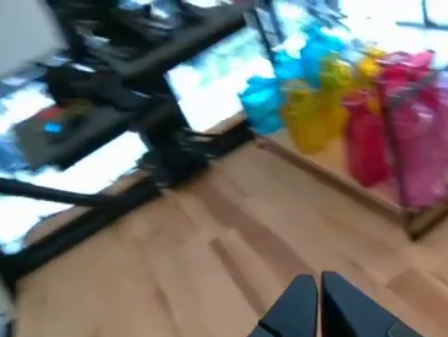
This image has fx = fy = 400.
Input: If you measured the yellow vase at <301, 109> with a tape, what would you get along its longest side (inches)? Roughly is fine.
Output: 4 inches
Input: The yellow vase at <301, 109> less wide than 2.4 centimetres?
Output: no
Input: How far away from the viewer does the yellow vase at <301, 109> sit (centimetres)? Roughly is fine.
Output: 57 centimetres
